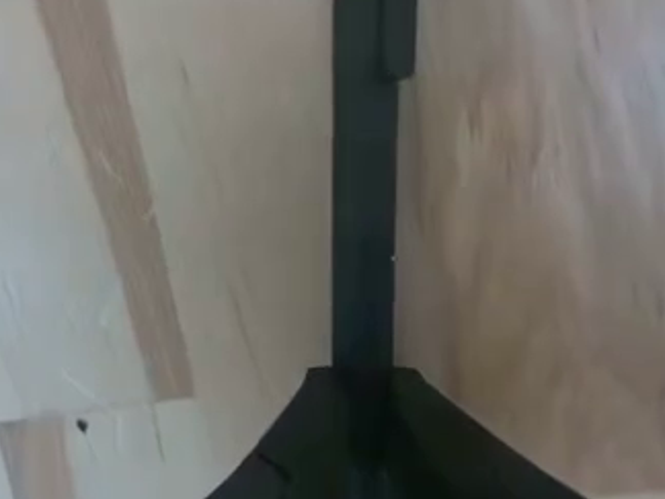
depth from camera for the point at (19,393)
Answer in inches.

4.5 inches

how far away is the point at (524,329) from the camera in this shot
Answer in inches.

4.0 inches

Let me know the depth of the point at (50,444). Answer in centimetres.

11.4 centimetres

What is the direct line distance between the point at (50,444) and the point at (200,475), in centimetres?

2.8 centimetres

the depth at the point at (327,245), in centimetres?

10.3 centimetres

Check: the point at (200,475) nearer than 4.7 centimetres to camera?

No

